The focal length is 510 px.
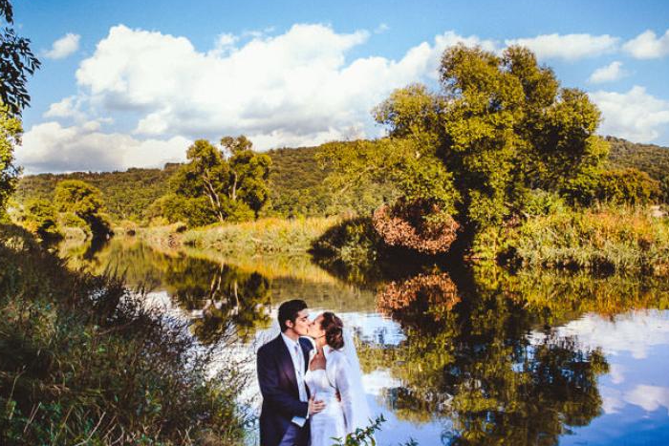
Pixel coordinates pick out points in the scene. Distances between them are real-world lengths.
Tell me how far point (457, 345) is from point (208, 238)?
36451 millimetres

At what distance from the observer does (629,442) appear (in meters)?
5.43

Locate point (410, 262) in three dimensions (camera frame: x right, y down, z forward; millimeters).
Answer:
(3500, 1829, 23922)

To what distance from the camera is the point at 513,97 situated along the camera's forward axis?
20933 millimetres

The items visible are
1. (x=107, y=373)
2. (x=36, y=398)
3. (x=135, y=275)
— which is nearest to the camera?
(x=36, y=398)

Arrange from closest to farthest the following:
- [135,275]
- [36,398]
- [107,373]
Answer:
[36,398] → [107,373] → [135,275]

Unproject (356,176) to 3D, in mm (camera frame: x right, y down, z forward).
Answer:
(977, -2153, 24010)

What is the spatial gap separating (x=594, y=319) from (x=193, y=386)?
894 cm

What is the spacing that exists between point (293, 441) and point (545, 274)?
51.0 feet

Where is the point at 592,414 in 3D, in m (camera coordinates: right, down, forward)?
(3.05, 2.27, 6.13)

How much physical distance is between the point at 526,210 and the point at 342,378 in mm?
19517

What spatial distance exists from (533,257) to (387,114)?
29.0 feet

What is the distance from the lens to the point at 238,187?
52.7 meters

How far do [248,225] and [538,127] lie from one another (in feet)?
82.7

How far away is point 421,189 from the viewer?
830 inches

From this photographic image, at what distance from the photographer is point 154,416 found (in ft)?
13.0

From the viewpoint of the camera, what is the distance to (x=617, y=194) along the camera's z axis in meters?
32.7

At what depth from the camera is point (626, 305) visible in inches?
487

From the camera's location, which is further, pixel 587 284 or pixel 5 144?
pixel 5 144

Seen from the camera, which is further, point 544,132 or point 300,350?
point 544,132

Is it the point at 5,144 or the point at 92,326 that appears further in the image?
the point at 5,144

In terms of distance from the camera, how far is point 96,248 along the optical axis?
41732mm

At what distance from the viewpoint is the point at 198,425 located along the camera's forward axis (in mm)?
4448
